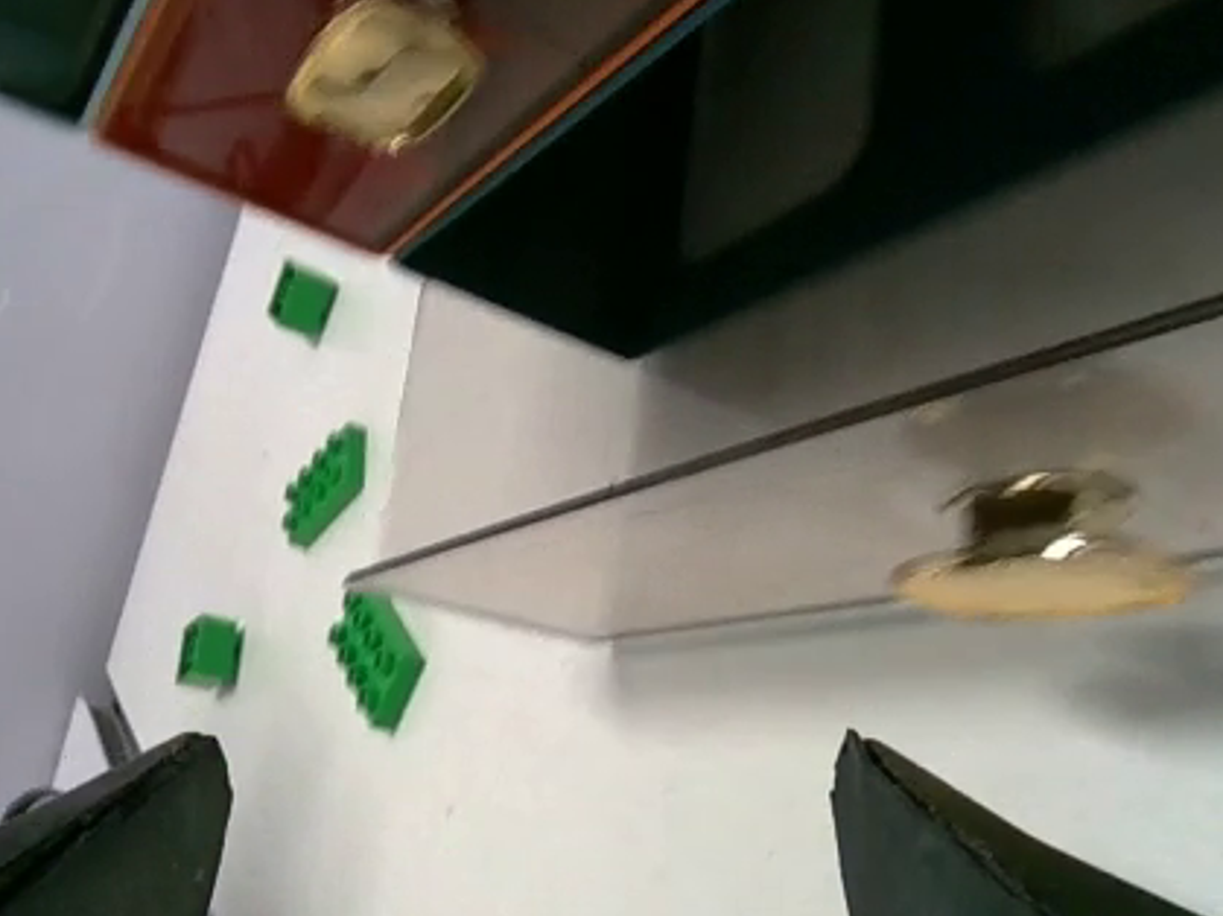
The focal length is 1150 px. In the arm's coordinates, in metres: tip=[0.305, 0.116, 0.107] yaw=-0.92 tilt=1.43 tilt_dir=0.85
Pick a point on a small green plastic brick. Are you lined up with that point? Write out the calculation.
Small green plastic brick: at (375, 646)
Where the gripper would land if lowered straight down: (997, 868)
Error right in the picture ≈ -0.247 m
Error up in the picture ≈ 0.130 m
Picture right, in the arm's axes = (cos(yaw), sin(yaw)) = (cos(-0.92), sin(-0.92)) = (0.606, -0.796)
Picture up, in the arm's axes = (-sin(yaw), cos(yaw)) = (0.796, 0.606)
Move = error right · picture right + error up · picture up = -0.247 · (0.606, -0.796) + 0.130 · (0.796, 0.606) = (-0.046, 0.275) m
Target = tip + move = (0.305, 0.116) + (-0.046, 0.275) = (0.259, 0.391) m
Length of the move = √((-0.046)² + 0.275²) = 0.279 m
Lined up (within 0.02 m)? 0.279 ≥ 0.02, so no
